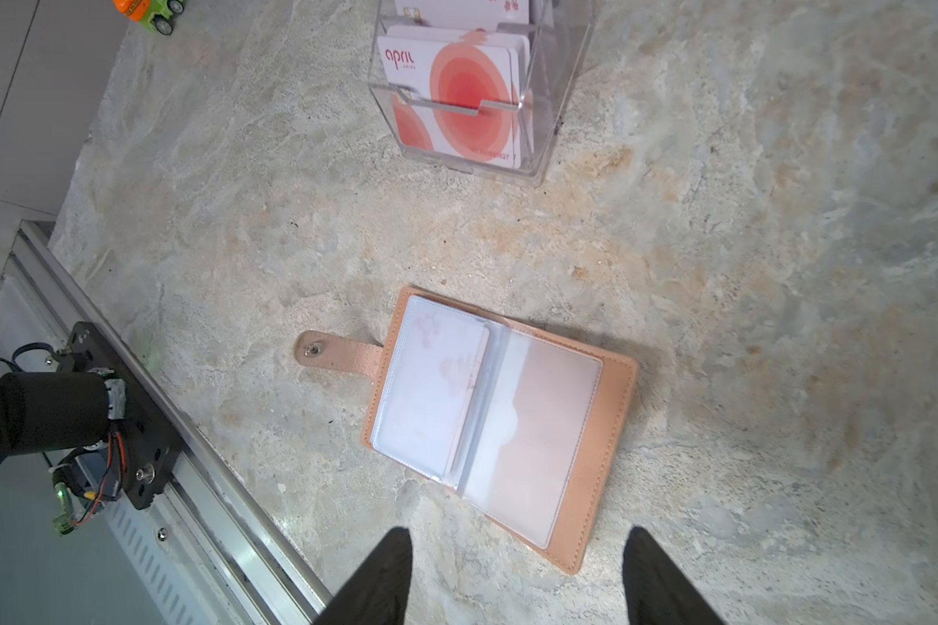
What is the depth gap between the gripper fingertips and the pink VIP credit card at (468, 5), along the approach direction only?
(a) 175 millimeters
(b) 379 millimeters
(a) 175 millimeters
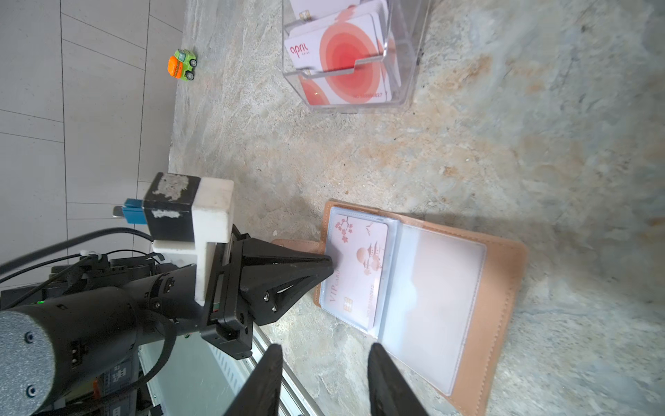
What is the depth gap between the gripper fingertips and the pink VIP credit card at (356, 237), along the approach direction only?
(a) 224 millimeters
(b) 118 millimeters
(b) 118 millimeters
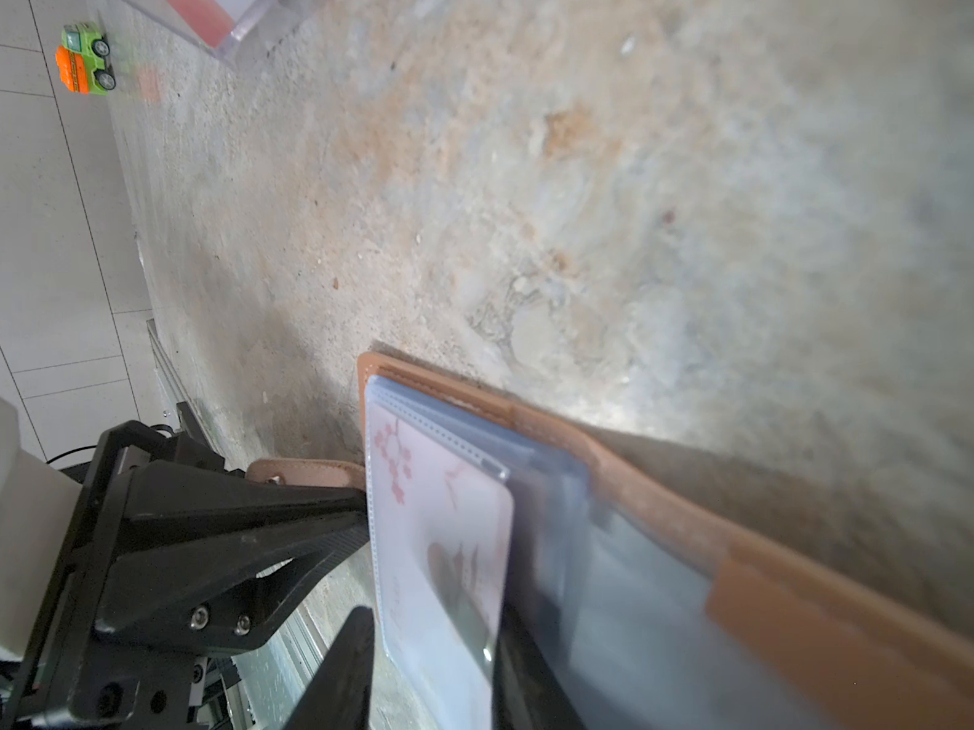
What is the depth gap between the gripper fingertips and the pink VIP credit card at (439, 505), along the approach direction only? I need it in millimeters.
18 millimeters.
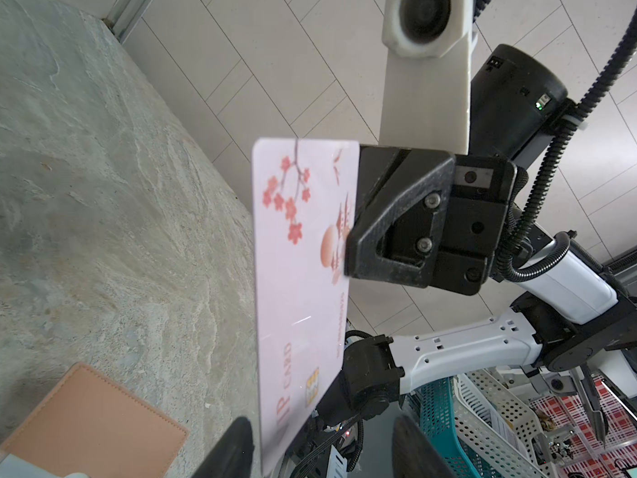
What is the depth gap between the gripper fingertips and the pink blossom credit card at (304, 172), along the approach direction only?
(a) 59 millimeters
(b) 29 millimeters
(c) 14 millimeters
(c) 14 millimeters
